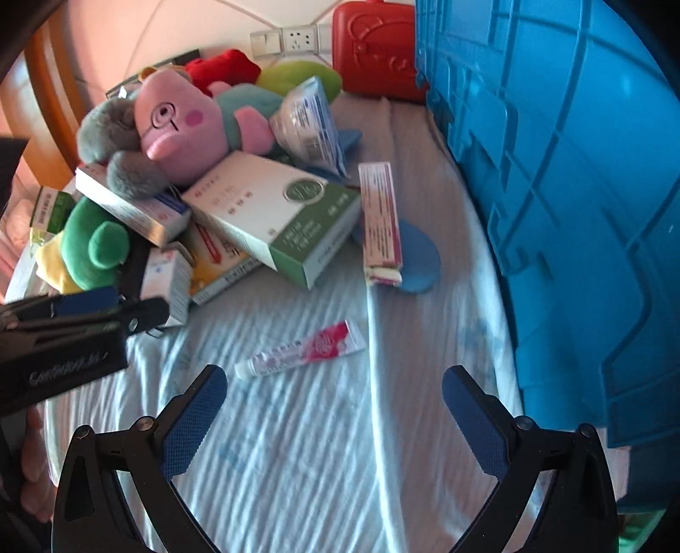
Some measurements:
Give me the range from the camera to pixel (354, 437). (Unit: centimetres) roughly 15.6 centimetres
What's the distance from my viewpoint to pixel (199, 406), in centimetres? roughly 8.1 centimetres
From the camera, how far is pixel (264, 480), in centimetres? roughly 14.0 centimetres
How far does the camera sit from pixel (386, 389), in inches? roughly 6.7 inches
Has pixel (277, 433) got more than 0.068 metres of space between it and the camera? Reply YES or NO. YES
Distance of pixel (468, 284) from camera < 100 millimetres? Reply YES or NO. NO
